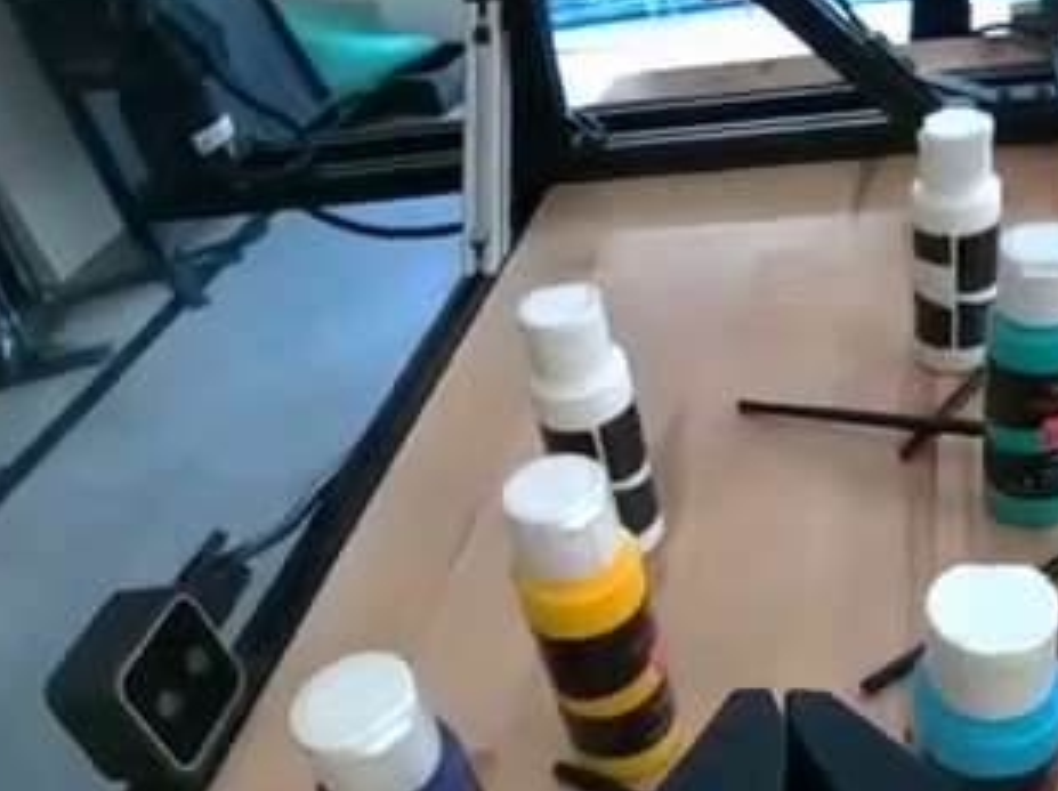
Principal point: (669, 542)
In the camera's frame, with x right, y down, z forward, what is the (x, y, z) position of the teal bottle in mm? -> (108, -63, 337)
